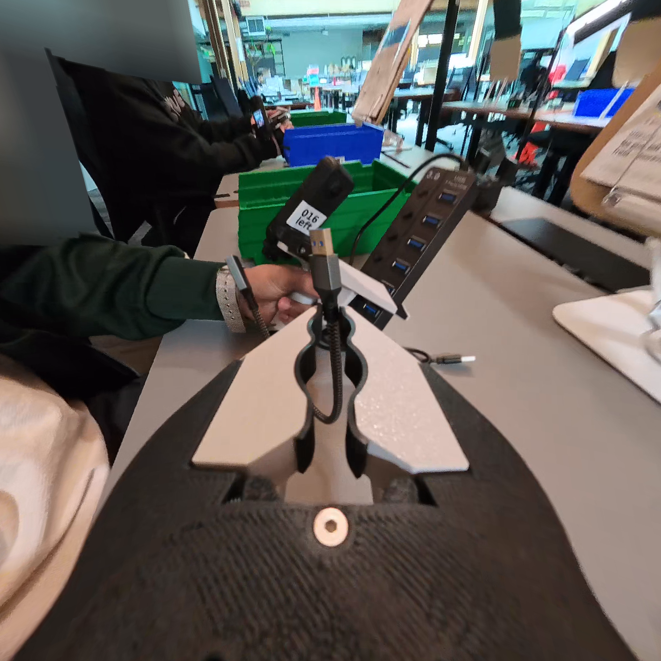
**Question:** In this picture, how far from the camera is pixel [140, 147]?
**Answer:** That's 834 millimetres.

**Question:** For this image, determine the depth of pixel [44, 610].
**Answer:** I'd say 202 millimetres.

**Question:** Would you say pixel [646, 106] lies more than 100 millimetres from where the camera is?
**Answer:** yes

